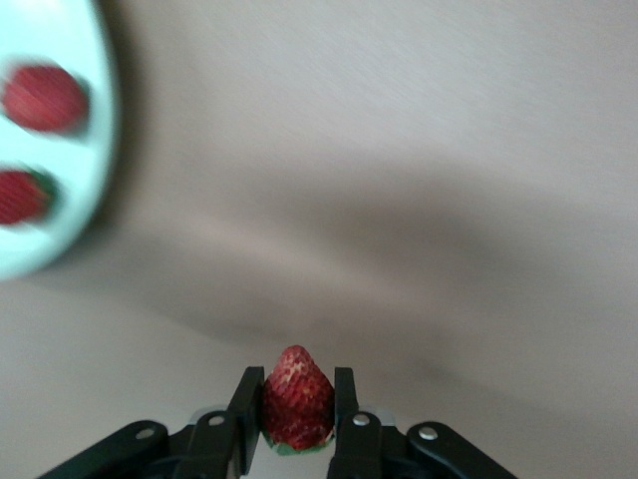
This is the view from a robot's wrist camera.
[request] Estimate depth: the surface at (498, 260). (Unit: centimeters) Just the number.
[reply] 17.3
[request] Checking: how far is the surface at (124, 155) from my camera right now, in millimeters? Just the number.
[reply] 191
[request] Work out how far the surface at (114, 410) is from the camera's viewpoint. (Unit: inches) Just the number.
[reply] 9.4
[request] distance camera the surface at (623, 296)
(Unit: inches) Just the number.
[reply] 6.6
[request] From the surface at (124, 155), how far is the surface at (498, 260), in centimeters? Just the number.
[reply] 18.6
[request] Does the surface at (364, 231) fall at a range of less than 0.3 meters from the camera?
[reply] yes
